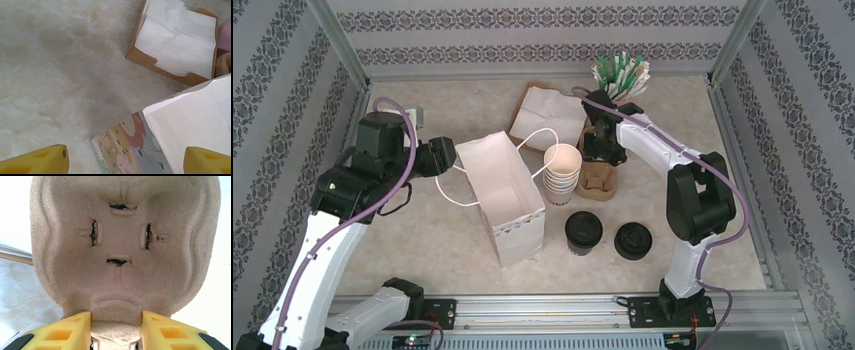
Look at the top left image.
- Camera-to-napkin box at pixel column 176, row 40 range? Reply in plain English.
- Around 484 millimetres.
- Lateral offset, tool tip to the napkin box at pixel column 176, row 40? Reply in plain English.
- It comes to 122 millimetres to the right.
